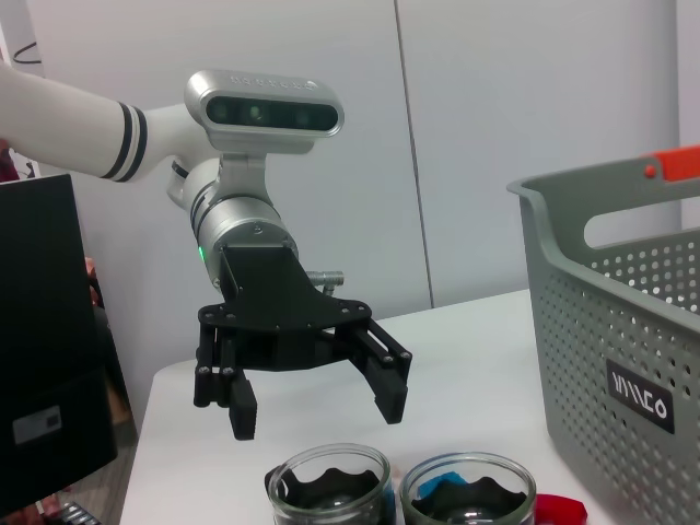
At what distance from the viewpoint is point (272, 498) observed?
0.401 m

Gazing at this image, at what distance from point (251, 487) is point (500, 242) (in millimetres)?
498

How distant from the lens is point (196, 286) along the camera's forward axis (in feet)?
2.633

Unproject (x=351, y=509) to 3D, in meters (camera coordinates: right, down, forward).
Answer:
(-0.003, 0.141, 0.386)

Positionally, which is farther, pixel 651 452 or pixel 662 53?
pixel 662 53

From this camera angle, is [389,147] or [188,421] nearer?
[188,421]

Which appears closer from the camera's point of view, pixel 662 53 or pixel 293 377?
pixel 293 377

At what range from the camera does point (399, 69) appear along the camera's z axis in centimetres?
78.8

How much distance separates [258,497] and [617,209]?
0.347 meters

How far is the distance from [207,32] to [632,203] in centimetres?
48.6

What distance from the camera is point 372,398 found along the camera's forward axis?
0.619 m

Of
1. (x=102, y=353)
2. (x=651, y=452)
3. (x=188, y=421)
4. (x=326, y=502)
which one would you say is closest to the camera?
(x=651, y=452)

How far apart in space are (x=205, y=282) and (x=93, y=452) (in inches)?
9.65

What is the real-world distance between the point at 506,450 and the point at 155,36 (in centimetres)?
56.0

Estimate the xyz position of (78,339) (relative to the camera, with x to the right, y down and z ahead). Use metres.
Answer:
(-0.308, 0.082, 0.738)

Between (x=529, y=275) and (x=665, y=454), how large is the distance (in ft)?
0.532

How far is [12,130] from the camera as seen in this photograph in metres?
0.438

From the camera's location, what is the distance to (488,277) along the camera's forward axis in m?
0.885

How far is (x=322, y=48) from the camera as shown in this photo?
76.4cm

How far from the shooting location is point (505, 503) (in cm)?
40.3

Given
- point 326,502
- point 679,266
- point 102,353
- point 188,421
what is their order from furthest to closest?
1. point 102,353
2. point 188,421
3. point 679,266
4. point 326,502

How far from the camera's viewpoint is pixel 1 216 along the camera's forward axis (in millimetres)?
670

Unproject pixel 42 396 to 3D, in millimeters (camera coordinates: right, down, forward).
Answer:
(-344, 143, 732)
